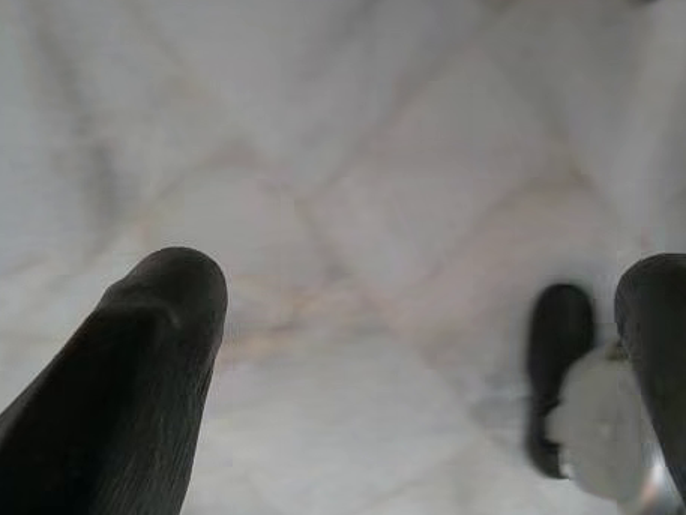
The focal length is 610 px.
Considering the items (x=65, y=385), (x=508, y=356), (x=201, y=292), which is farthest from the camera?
(x=508, y=356)

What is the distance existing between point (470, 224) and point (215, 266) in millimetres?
479

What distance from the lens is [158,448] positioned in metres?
0.07

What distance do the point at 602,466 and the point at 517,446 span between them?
0.780 ft

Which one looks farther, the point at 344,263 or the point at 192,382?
the point at 344,263

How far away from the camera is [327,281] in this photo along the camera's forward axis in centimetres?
57.3

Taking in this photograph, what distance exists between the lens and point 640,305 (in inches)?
3.61

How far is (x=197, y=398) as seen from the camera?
88 millimetres

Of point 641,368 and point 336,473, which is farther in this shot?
point 336,473

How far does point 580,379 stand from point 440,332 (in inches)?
5.46

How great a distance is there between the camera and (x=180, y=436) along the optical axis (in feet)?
0.26

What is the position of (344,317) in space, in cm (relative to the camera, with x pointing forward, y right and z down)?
(57.1, 0.2, 5.7)

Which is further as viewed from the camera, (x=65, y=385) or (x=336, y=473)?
(x=336, y=473)

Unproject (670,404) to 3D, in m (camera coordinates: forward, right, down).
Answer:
(0.081, 0.045, 0.020)

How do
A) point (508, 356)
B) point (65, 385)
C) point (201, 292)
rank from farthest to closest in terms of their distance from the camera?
point (508, 356), point (201, 292), point (65, 385)

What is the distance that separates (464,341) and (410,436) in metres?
0.10

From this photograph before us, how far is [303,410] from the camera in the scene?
1.881ft

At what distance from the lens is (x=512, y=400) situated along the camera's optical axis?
54.6 centimetres

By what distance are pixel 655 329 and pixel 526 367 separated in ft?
1.58

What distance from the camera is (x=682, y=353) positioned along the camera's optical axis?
0.08 metres

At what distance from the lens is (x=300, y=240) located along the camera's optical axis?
576 millimetres

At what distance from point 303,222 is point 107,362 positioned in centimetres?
50.9

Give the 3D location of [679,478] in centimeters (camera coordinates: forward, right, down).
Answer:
(7.9, 4.5, 3.0)
